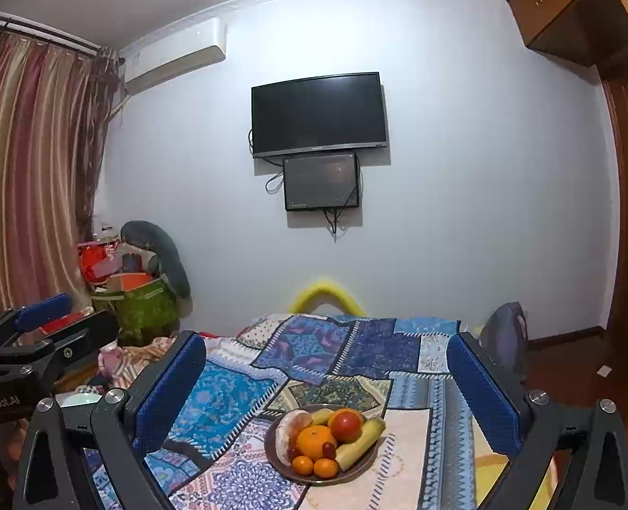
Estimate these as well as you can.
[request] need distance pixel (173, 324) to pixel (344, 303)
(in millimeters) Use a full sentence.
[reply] As the crow flies, pixel (173, 324) to pixel (344, 303) is 1158 millimeters.
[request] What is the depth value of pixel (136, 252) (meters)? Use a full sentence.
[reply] Pixel (136, 252) appears at a camera distance of 1.566 meters.
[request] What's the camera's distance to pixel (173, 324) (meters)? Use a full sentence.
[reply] Pixel (173, 324) has a depth from the camera of 1.769 meters.
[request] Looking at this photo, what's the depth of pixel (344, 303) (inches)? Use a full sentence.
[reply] Pixel (344, 303) lies at roughly 63.4 inches from the camera.
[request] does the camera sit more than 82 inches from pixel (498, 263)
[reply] No
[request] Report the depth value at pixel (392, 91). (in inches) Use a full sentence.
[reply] The depth of pixel (392, 91) is 54.6 inches.
